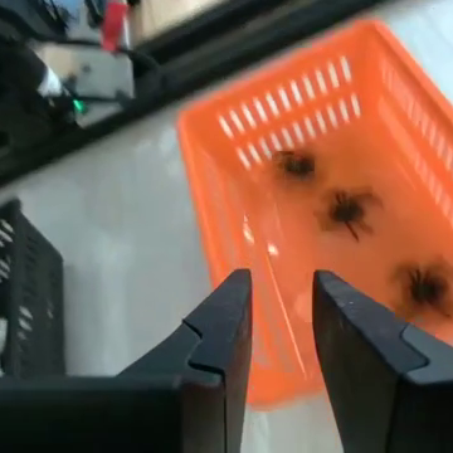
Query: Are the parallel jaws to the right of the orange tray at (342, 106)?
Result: No
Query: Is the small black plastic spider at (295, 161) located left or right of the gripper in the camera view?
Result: right
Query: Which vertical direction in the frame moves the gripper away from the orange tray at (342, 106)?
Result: down
